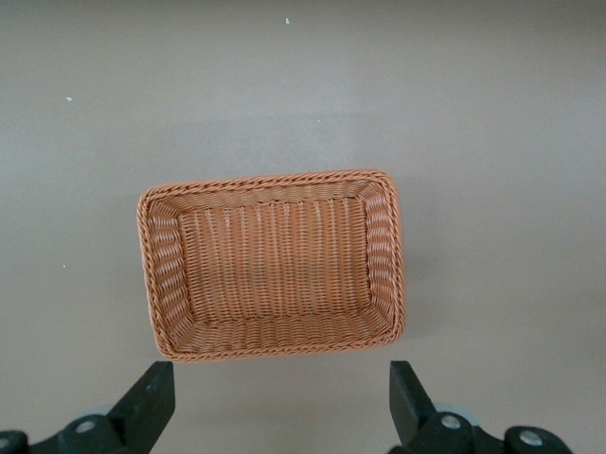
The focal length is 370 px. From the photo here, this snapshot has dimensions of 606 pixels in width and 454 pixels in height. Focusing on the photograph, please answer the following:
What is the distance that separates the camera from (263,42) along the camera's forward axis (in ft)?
1.676

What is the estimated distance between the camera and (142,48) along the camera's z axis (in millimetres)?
508

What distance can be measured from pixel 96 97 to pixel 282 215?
311 millimetres

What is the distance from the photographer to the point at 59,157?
0.522 metres

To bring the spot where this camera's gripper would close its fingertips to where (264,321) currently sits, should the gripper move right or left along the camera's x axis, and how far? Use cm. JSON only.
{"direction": "left", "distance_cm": 5.1}

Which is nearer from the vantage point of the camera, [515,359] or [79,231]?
[79,231]

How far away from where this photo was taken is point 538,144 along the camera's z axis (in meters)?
0.534

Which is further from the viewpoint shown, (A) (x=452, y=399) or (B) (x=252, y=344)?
(A) (x=452, y=399)

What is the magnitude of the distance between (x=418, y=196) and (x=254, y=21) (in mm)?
340

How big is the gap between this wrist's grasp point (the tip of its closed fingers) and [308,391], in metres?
0.446

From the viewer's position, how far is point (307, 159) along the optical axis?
20.88 inches

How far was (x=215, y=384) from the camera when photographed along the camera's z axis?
0.565m

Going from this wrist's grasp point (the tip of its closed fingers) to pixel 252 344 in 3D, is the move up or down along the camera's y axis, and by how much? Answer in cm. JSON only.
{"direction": "down", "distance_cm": 9.5}

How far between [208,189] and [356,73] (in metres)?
0.264

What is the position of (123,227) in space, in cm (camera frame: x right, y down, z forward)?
(-26.7, -0.5, 53.5)

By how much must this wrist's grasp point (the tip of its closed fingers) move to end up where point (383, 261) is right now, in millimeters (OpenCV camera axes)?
(119, -20, 347)

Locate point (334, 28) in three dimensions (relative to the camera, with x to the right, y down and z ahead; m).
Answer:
(0.040, -0.284, 0.511)

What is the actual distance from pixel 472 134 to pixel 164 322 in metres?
0.509

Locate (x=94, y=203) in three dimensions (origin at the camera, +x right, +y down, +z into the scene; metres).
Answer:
(-0.308, -0.040, 0.530)

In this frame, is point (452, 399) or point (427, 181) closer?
point (427, 181)

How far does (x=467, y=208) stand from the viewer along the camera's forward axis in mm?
543

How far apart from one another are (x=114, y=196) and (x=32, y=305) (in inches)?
8.25

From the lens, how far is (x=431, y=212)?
21.36 inches

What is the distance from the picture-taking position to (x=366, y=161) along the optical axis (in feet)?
1.747

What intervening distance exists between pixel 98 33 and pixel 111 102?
94mm
